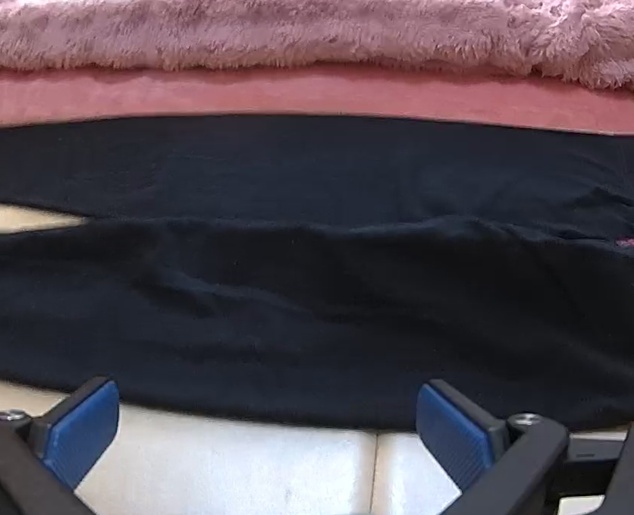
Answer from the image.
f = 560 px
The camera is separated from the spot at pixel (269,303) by 427 mm.
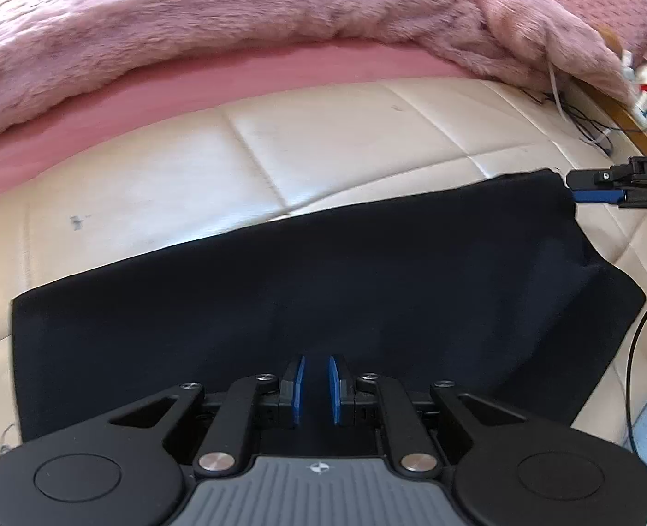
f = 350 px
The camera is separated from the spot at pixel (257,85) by 337 mm.
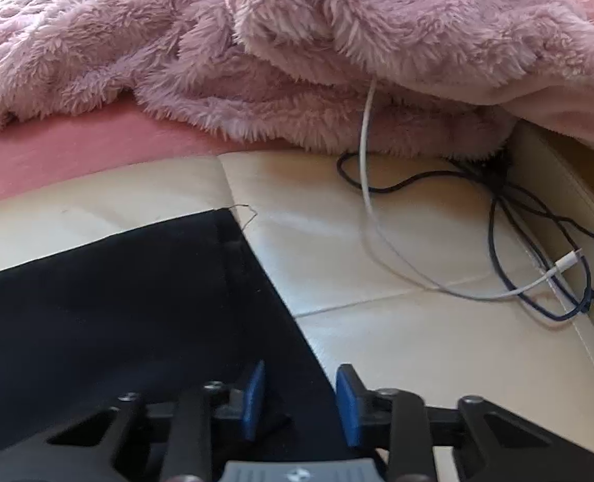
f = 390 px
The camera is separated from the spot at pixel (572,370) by 199 mm.
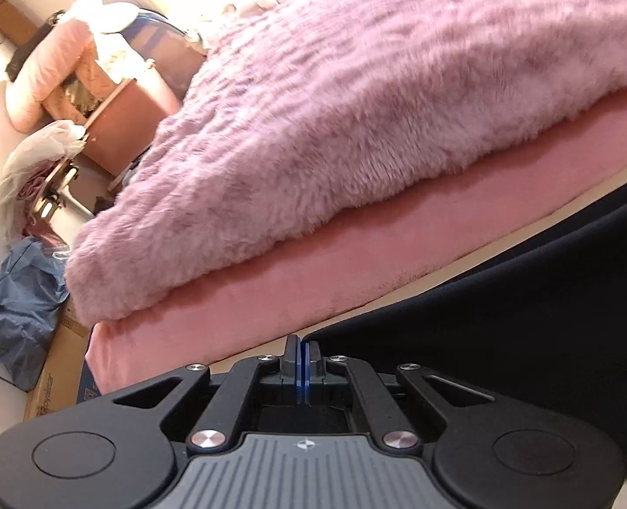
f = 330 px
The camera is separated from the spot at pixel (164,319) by 328 mm.
